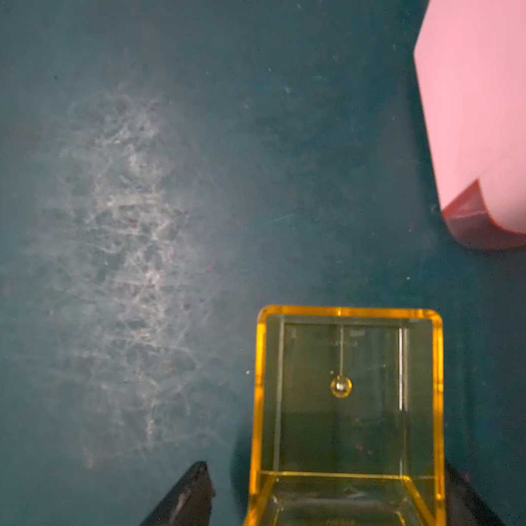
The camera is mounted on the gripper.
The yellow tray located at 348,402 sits 1 inch from the gripper's fingertips.
